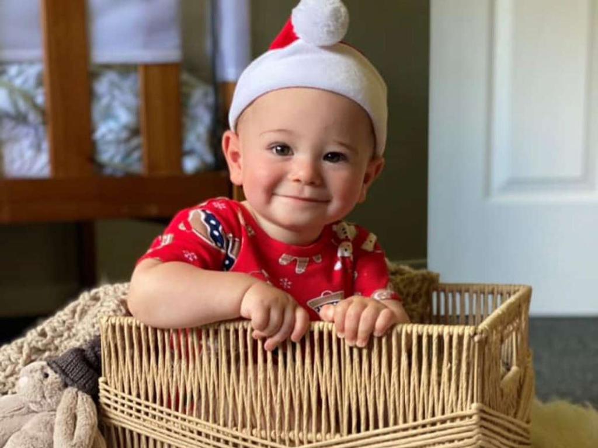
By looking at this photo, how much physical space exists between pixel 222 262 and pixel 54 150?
1.86 ft

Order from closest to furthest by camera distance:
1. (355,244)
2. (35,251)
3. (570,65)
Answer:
1. (355,244)
2. (570,65)
3. (35,251)

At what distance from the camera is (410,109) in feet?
6.49

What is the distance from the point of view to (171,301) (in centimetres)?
66

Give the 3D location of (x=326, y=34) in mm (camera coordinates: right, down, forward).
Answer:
(26, -179, 736)

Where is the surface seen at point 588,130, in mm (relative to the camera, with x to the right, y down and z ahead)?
(556, -180, 1506)

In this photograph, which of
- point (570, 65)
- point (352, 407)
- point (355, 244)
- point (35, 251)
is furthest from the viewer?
point (35, 251)

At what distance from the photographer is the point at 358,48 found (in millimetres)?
1925

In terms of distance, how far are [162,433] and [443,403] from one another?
25 cm

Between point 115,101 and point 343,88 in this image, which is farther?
point 115,101

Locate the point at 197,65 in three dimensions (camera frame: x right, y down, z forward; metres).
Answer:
(-0.18, -0.28, 1.38)

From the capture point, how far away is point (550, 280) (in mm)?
1555

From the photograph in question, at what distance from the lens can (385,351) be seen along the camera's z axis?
24.8 inches

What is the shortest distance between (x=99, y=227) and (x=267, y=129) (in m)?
1.23

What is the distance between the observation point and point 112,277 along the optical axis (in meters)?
1.89

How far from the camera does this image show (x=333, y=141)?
2.43 feet

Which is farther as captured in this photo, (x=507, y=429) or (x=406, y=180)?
(x=406, y=180)

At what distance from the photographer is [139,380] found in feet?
2.31

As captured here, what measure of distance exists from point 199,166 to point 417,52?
2.88ft

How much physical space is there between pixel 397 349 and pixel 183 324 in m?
0.18

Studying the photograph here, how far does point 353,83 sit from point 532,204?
890 mm

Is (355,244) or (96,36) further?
(96,36)

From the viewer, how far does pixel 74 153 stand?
1.24 m
